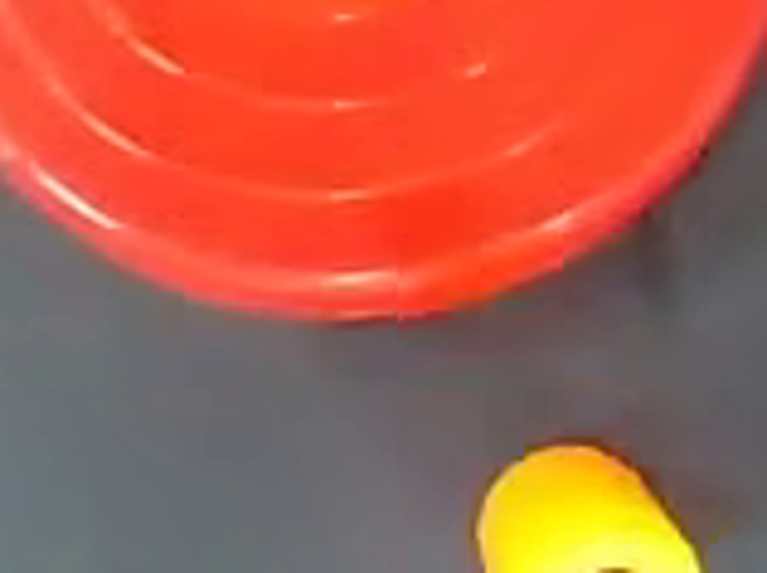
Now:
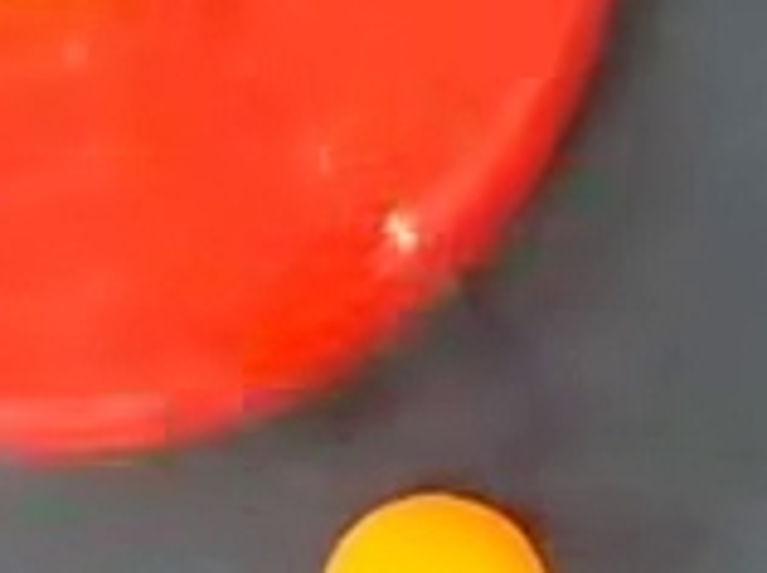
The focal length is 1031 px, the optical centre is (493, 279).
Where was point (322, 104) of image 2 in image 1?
[551, 86]
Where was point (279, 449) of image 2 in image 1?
[447, 353]
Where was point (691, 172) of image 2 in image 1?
out of view
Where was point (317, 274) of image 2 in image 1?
[527, 215]
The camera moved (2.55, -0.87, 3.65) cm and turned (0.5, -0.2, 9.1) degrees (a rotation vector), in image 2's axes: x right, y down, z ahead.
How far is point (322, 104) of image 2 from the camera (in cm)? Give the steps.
In image 1: (551, 86)
Lens distortion: small
Without the rotation = (551, 86) rotated by (-0.5, 0.2, -9.1) degrees = (524, 88)
Shift in x = 524 - 322 = 202 px
Pixels from centre = 524 - 493 = 31 px
Depth = (focal length * move right - pixels from centre * move ahead) / shift = (1031 * 2.55 - 31 * 3.65) / 202 = (2629.05 - 113.15) / 202 = 2515.9 / 202 = 12.5 cm
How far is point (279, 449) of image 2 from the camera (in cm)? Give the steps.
In image 1: (447, 353)
Lens distortion: small
Without the rotation = (447, 353) rotated by (-0.5, 0.2, -9.1) degrees = (464, 368)
Shift in x = 464 - 279 = 185 px
Pixels from centre = 464 - 493 = -29 px
Depth = (focal length * move right - pixels from centre * move ahead) / shift = (1031 * 2.55 - (-29) * 3.65) / 185 = (2629.05 - (-105.85)) / 185 = 2734.9 / 185 = 14.8 cm
